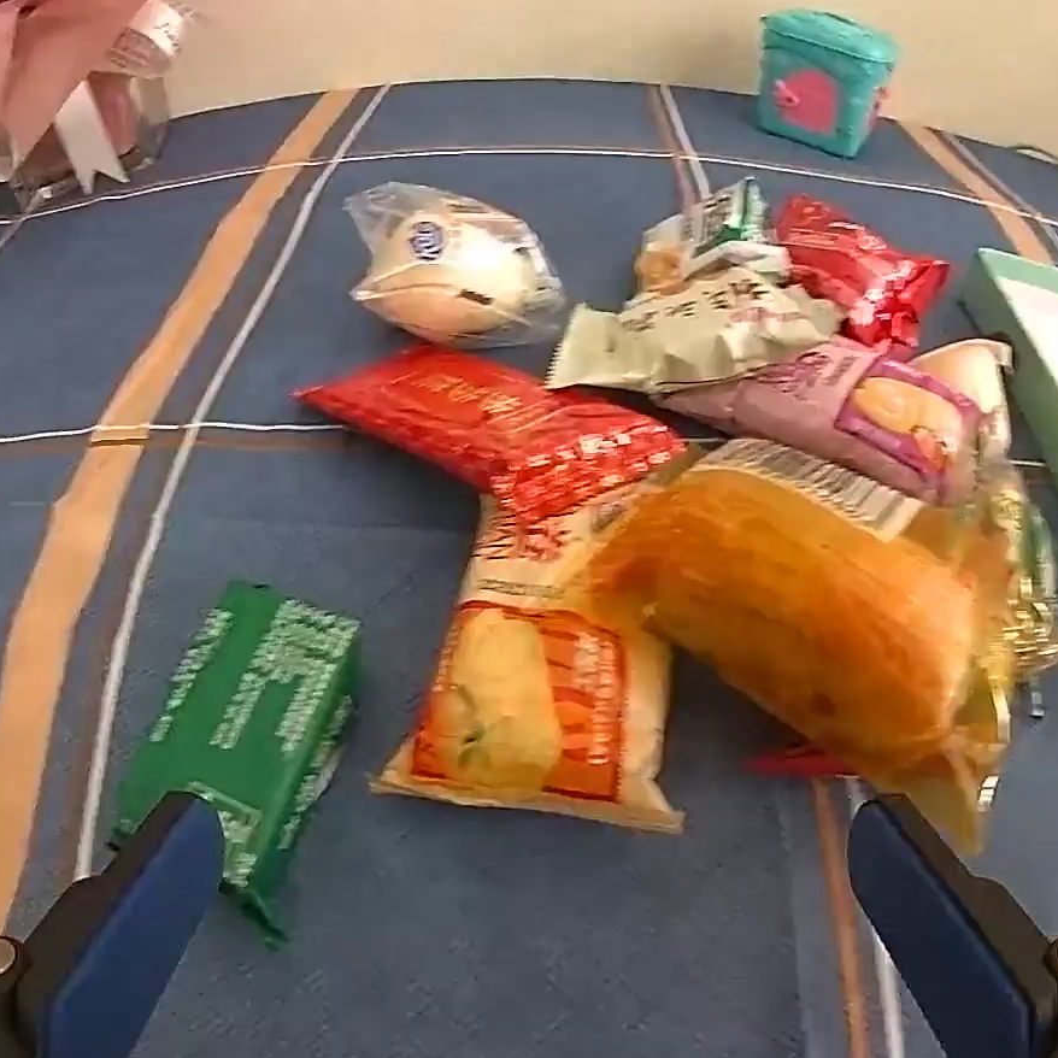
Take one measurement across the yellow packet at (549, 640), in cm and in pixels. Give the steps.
Actual size ≈ 6.9 cm
Endpoints: (527, 809), (567, 512)
Size in the image = √((567 - 527)² + (809 - 512)²) = 300 px
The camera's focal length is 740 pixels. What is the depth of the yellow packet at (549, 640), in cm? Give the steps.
Depth = focal length · actual size / size in the image = 740 · 6.9 / 300 = 17.0 cm
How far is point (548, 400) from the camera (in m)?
0.210
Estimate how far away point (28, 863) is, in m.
0.153
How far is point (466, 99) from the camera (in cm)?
41.3
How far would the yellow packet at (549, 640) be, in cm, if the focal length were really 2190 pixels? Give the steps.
Depth = focal length · actual size / size in the image = 2190 · 6.9 / 300 = 50.4 cm
